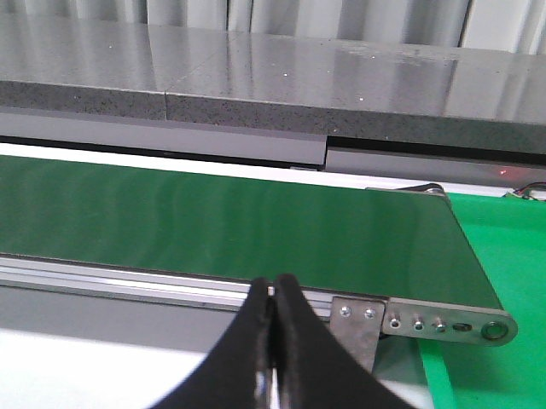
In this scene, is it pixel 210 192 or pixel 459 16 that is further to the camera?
pixel 459 16

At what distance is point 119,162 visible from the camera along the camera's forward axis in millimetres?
575

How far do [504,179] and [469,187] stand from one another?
0.05 m

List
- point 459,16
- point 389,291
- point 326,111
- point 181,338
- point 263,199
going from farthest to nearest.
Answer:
point 459,16, point 326,111, point 263,199, point 181,338, point 389,291

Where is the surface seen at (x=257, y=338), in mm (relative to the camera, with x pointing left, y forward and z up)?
(3, 81, -28)

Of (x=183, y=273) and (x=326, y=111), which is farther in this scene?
(x=326, y=111)

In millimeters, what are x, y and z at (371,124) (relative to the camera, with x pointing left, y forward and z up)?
(-133, 552, 92)

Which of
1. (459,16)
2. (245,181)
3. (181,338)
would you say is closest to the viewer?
(181,338)

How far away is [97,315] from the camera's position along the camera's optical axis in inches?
13.39

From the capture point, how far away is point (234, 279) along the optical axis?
28.1 cm

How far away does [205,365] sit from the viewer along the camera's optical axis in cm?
7.3

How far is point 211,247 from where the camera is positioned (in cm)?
30.9

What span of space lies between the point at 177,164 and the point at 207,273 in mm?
327

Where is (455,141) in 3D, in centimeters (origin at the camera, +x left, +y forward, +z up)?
(-24.1, 55.1, 7.0)

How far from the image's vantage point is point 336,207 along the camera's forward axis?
1.212 ft

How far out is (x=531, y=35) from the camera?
103.2cm

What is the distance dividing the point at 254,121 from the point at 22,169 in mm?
279

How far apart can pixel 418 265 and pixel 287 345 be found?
0.25 meters

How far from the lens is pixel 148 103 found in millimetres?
565

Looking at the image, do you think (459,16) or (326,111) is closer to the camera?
(326,111)

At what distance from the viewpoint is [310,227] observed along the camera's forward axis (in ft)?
1.11

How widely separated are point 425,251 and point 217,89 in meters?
0.39

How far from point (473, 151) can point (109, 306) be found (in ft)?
1.61
